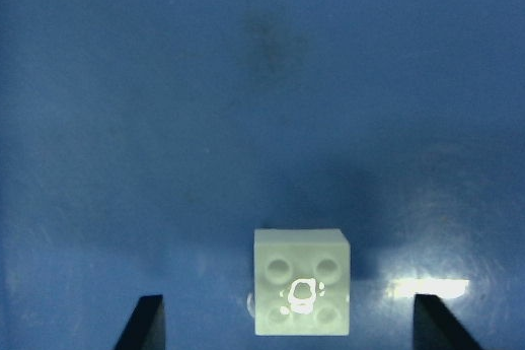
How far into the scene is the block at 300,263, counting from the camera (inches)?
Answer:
6.6 inches
